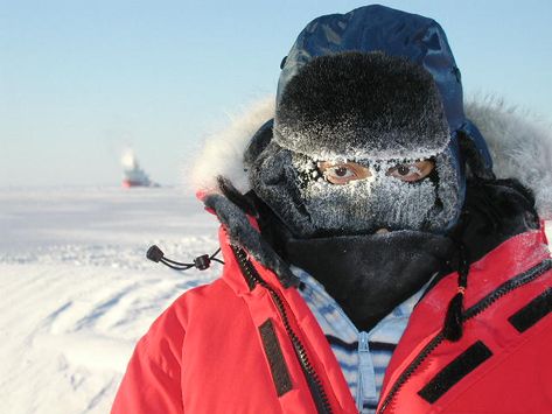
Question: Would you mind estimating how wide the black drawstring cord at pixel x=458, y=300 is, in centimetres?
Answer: 1.4 cm.

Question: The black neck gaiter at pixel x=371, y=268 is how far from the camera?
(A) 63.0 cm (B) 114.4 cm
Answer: (B) 114.4 cm

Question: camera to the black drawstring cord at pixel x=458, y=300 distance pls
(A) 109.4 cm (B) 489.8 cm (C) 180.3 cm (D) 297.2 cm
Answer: (A) 109.4 cm

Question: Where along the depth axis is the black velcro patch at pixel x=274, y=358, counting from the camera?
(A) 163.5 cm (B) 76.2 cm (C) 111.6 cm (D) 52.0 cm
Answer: (C) 111.6 cm

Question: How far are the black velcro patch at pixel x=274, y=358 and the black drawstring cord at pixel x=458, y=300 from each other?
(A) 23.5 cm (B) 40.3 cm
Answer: (A) 23.5 cm

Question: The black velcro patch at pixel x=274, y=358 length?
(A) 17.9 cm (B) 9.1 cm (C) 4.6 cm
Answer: (B) 9.1 cm

